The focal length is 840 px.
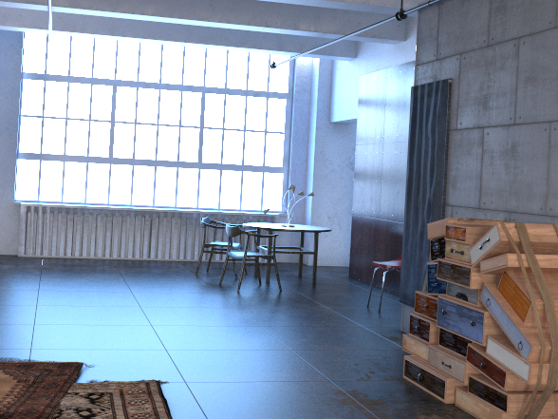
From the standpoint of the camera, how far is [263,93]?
14770 mm

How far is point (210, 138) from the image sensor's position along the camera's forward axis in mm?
14578

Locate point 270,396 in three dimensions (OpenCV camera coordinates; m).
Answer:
(-0.06, 1.28, 5.85)

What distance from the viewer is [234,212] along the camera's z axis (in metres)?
14.4

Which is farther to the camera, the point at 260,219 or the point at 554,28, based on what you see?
the point at 260,219

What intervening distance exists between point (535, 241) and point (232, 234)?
6.11 m

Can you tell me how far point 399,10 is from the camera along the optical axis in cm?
947

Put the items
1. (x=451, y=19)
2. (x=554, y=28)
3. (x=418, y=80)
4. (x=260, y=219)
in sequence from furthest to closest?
(x=260, y=219)
(x=418, y=80)
(x=451, y=19)
(x=554, y=28)

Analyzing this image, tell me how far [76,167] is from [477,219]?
362 inches

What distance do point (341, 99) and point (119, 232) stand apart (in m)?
4.31

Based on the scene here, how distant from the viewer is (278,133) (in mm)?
14877

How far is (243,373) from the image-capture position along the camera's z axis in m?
6.47

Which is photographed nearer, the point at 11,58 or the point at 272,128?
the point at 11,58

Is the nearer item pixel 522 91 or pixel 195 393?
pixel 195 393

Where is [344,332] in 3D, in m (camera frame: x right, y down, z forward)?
(0.65, 1.22, 8.46)

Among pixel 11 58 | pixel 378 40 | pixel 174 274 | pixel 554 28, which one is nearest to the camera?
pixel 554 28

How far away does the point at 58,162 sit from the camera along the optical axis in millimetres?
13940

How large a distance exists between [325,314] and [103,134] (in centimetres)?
625

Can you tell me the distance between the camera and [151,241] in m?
14.1

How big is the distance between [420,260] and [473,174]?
4.00ft

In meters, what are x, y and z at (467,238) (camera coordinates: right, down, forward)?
(1.29, 0.20, 5.79)

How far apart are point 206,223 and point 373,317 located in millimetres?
3712

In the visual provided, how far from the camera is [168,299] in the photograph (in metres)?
9.91
